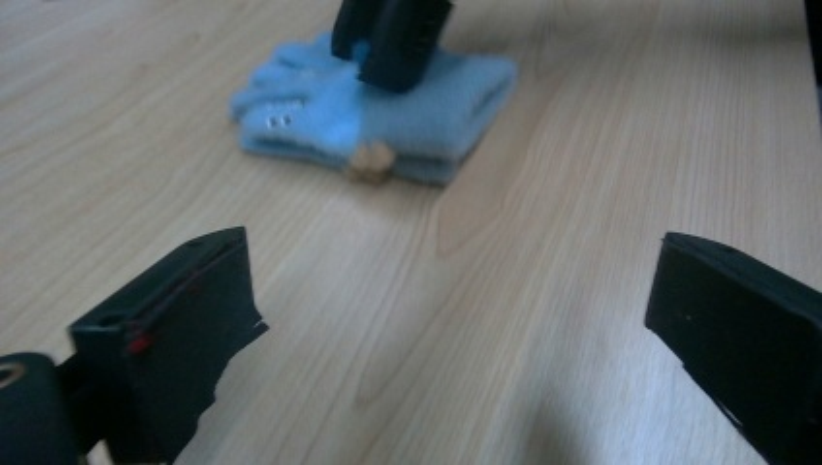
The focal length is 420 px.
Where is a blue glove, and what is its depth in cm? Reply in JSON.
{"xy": [315, 117], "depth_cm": 18.3}
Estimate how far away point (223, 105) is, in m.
0.224
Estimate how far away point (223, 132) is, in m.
0.209
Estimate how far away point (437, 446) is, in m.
0.115
